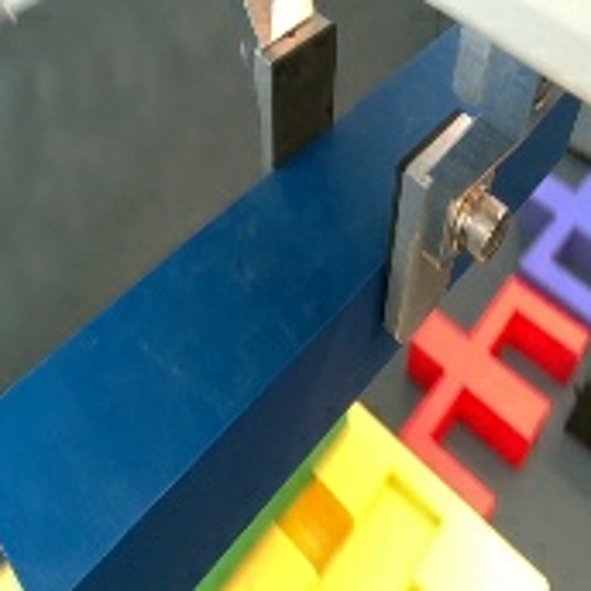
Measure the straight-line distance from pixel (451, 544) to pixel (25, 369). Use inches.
The distance is about 12.1 in.
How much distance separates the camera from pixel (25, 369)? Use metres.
0.392 m, roughly.
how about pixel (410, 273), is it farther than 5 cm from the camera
Yes.
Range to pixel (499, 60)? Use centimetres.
About 11.7 cm from the camera.
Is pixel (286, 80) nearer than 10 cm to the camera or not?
No.
